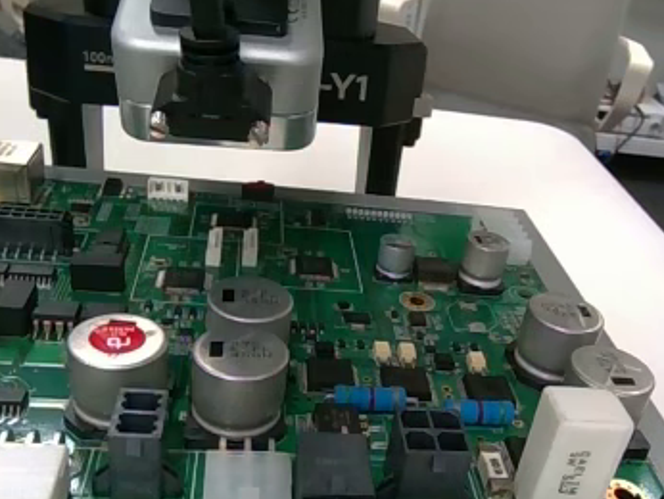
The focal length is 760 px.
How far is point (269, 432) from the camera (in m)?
0.141
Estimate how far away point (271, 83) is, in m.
0.149
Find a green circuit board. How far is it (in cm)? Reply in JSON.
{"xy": [352, 242], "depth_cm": 22.0}
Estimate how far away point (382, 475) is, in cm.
13.9
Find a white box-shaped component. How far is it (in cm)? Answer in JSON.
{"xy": [572, 446], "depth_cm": 12.5}
